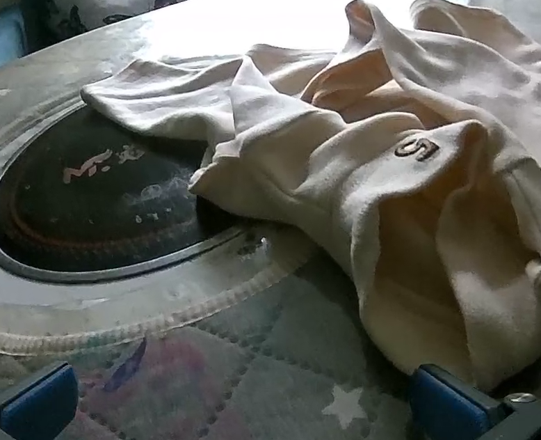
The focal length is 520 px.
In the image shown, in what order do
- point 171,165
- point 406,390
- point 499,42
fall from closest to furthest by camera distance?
point 406,390 < point 171,165 < point 499,42

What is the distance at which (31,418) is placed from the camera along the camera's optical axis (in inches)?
4.22

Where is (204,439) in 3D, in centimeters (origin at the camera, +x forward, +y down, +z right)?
(16.3, 7.4, -2.2)

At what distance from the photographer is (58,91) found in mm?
438

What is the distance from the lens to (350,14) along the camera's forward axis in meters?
0.32

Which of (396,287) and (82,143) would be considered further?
(82,143)

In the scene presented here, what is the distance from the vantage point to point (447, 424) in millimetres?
112

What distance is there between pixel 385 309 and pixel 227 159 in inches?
4.31

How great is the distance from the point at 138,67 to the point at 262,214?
0.807ft

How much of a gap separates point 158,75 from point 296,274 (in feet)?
0.86

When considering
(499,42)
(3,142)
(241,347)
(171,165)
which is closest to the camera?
(241,347)

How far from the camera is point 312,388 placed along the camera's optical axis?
0.17m

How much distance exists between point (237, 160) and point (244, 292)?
0.06 meters

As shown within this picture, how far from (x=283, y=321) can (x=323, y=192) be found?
0.05 m

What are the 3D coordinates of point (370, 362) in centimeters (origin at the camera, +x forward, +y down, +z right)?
(17.7, 5.0, 3.6)

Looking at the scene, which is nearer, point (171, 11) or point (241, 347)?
point (241, 347)

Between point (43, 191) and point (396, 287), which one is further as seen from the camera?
point (43, 191)

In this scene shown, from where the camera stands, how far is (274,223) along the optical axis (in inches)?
9.65

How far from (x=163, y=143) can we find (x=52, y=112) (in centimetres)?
14.6

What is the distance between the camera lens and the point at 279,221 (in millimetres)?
239

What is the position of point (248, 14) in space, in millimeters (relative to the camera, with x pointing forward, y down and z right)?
(504, -212, -21)

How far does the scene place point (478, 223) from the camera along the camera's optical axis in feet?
0.58

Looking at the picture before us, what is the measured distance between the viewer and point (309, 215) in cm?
20.8
